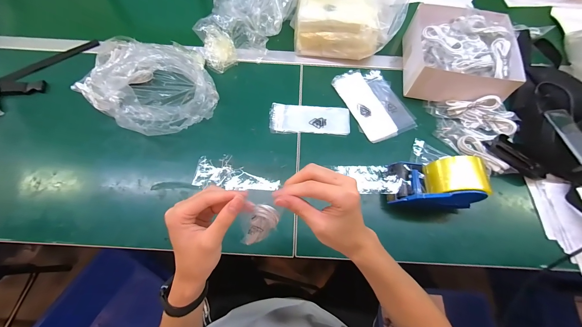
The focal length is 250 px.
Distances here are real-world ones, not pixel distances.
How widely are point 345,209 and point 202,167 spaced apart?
0.335m

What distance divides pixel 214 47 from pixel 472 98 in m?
0.591

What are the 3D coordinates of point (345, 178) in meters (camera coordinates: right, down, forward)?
(0.061, 0.017, 0.281)

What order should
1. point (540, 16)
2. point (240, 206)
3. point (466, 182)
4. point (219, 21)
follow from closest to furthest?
point (240, 206)
point (466, 182)
point (219, 21)
point (540, 16)

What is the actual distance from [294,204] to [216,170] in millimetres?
275

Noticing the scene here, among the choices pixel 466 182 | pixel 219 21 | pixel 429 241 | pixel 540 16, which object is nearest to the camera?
pixel 466 182

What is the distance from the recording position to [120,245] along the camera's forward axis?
0.425 meters

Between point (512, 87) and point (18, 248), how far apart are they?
1691mm

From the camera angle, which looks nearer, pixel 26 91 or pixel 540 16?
pixel 26 91

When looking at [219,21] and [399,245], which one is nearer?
[399,245]

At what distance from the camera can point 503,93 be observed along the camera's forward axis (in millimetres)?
519

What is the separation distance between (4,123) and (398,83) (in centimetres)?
91.4

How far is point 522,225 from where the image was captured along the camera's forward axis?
465 mm

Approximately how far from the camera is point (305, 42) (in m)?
0.592

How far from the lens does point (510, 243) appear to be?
0.449m

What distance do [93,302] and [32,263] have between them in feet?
1.087

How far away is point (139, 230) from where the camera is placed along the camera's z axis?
44.7cm

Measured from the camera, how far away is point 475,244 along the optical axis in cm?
44.9

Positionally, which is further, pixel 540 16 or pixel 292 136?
pixel 540 16

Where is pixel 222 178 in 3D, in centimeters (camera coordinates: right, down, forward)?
(-13.5, 3.0, 49.1)

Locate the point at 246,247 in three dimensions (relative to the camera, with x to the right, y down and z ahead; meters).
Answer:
(-0.077, 0.146, 0.431)

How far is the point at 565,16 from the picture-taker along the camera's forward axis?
2.309 ft

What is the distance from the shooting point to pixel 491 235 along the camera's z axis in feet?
1.511
